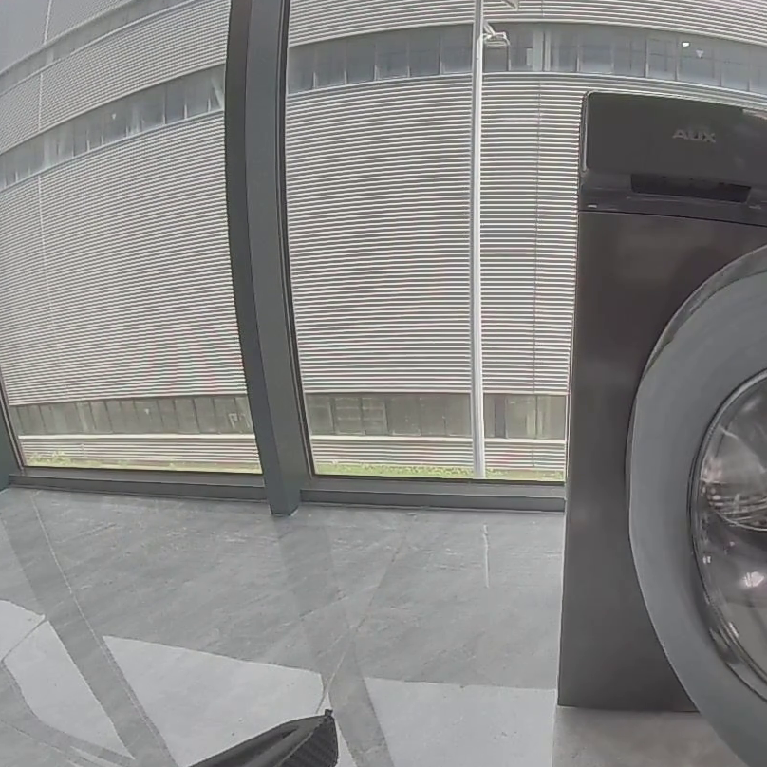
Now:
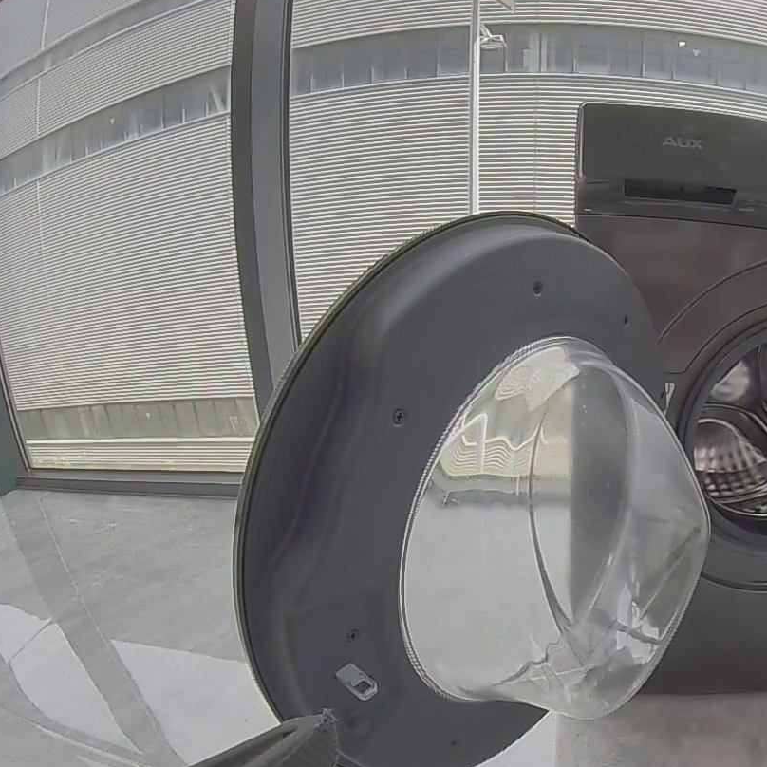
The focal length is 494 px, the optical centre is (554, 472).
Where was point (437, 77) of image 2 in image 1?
[439, 75]
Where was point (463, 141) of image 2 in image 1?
[465, 141]
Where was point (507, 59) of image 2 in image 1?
[510, 58]
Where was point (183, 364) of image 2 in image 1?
[179, 362]
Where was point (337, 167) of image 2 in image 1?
[336, 165]
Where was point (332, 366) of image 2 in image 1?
moved
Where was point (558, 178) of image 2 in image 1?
[561, 179]
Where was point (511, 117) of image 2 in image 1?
[513, 117]
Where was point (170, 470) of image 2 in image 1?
[164, 470]
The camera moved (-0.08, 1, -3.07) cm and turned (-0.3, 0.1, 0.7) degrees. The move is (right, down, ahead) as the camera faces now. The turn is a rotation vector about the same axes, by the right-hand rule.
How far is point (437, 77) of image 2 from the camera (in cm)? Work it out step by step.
In image 1: (439, 75)
Lens distortion: too large to triangulate
Estimated depth ~ 100.7 cm
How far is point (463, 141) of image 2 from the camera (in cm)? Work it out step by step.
In image 1: (465, 141)
Lens distortion: too large to triangulate
Estimated depth ~ 108.0 cm
